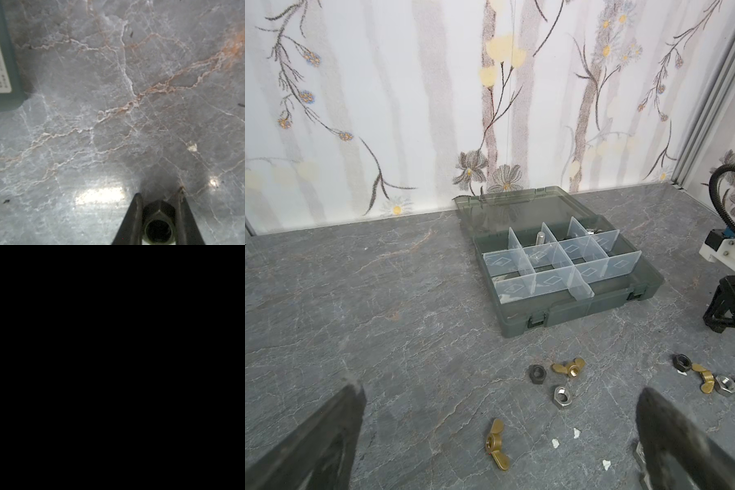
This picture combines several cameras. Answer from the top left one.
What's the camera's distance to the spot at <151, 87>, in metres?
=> Approx. 0.09 metres
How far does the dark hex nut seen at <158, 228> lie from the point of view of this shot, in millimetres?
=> Approx. 89 millimetres
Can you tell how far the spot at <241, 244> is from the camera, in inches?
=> Approx. 3 inches
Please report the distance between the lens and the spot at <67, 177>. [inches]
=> Approx. 4 inches
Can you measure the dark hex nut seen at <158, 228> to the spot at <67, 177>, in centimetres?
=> Approx. 6 centimetres
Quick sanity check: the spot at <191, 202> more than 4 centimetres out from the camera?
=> Yes
